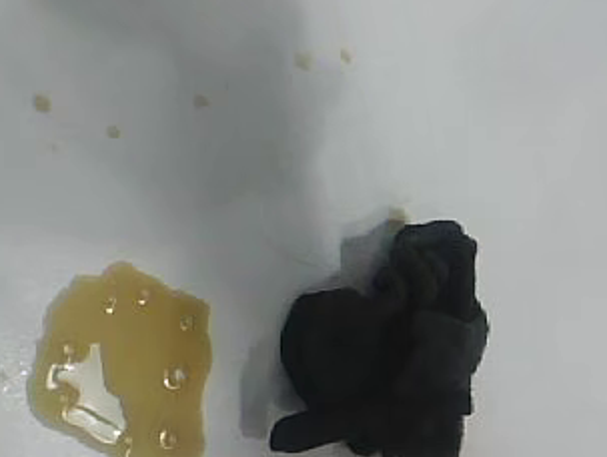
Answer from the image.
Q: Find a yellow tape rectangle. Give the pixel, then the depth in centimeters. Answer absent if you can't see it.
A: absent
